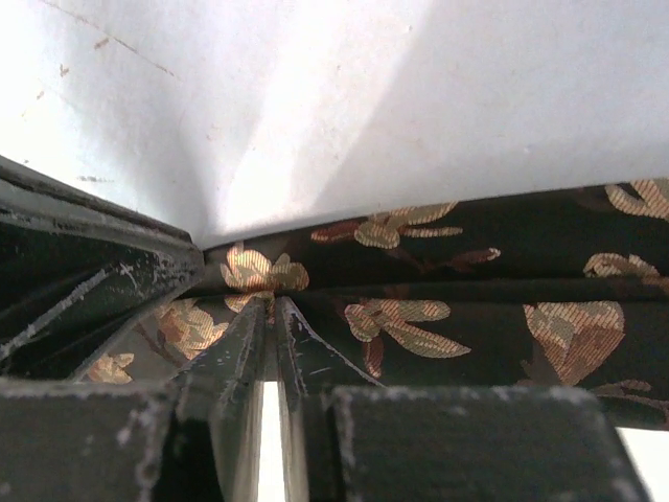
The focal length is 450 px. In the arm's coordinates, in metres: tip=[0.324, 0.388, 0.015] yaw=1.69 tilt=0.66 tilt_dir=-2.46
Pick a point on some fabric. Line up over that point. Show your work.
Fabric: pixel (535, 288)
Where the gripper would land: (268, 305)
Gap right in the image ≈ 0.076 m
Gap up in the image ≈ 0.018 m
Image right, in the arm's axes = (cos(yaw), sin(yaw)) = (cos(1.69), sin(1.69)) = (-0.119, 0.993)
Image up, in the arm's axes = (-sin(yaw), cos(yaw)) = (-0.993, -0.119)
Move = gap right * image right + gap up * image up = 0.076 * (-0.119, 0.993) + 0.018 * (-0.993, -0.119) = (-0.027, 0.073) m
Goal = tip + move = (0.324, 0.388) + (-0.027, 0.073) = (0.297, 0.461) m
Length of the move = sqrt((-0.027)^2 + 0.073^2) = 0.078 m
Already lined up (within 0.02 m)? 0.078 >= 0.02, so no
